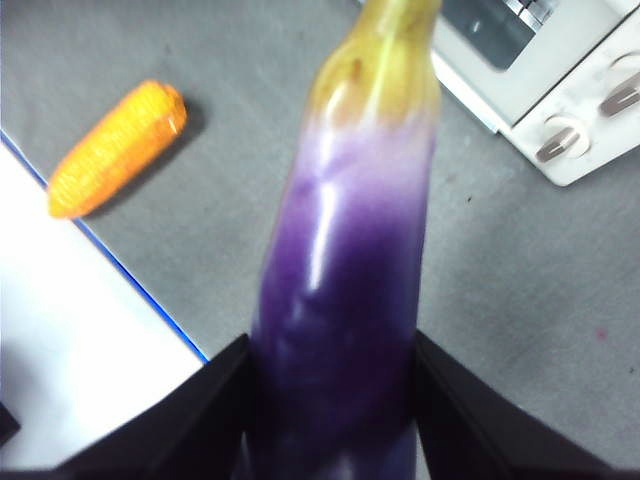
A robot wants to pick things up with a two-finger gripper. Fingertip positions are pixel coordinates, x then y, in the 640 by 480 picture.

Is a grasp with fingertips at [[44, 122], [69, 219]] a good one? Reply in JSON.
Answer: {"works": false, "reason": "off_balance"}

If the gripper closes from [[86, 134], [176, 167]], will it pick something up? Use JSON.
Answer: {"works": true}

